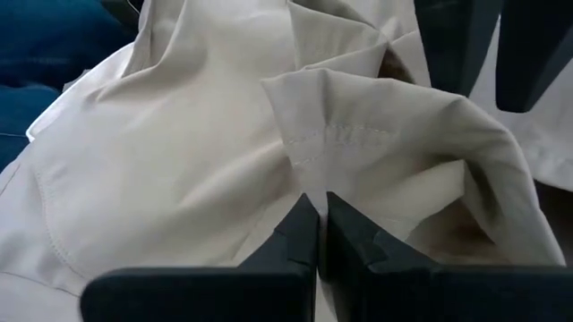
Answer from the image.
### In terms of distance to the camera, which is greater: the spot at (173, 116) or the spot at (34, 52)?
the spot at (34, 52)

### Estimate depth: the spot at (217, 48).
238 mm

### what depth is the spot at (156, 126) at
226 mm

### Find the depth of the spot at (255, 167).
193 mm

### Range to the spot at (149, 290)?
35 mm

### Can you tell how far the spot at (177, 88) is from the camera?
237 mm

